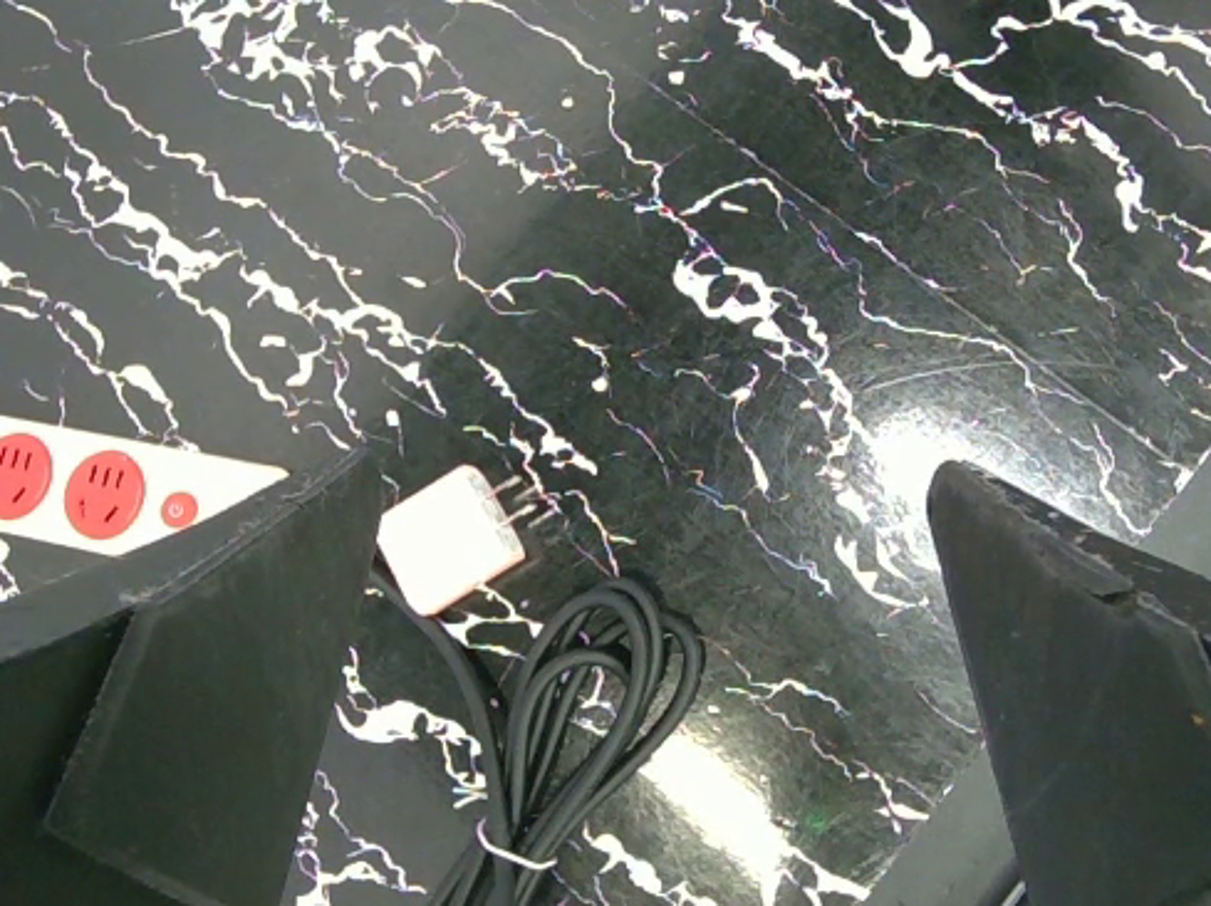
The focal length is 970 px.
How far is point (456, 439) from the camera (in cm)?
39.9
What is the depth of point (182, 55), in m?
0.46
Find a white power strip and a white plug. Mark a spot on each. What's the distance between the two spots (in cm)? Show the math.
White power strip: pixel (21, 474), depth: about 39.6 cm
White plug: pixel (454, 540), depth: about 36.4 cm
Difference across the image: about 18.9 cm
Depth difference = 39.6 - 36.4 = 3.2 cm
Distance = sqrt(difference across the image^2 + depth difference^2) = sqrt(18.9^2 + 3.2^2) = 19.2 cm
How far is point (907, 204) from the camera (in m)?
0.39
